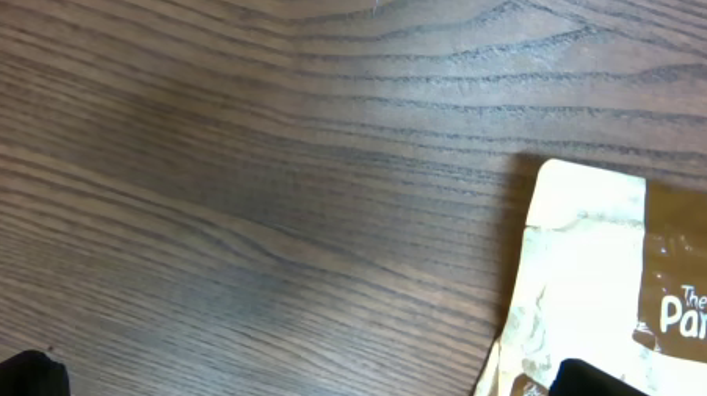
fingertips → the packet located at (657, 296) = 16.5 centimetres
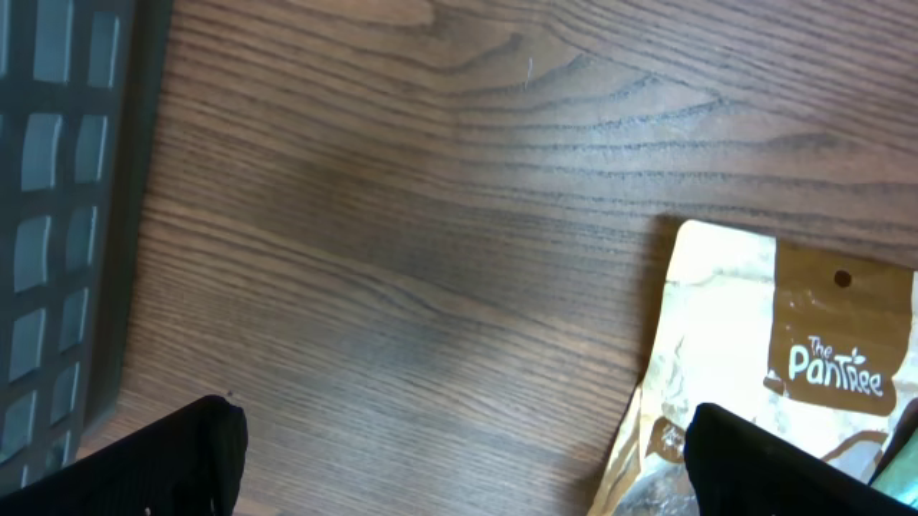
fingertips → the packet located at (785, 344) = 16.5 centimetres
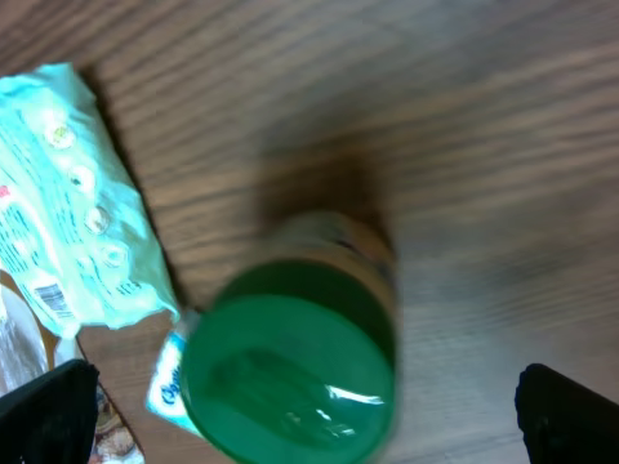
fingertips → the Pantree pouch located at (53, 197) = 15.3 centimetres
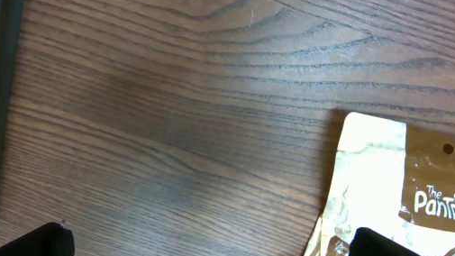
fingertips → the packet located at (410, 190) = 16.4 centimetres
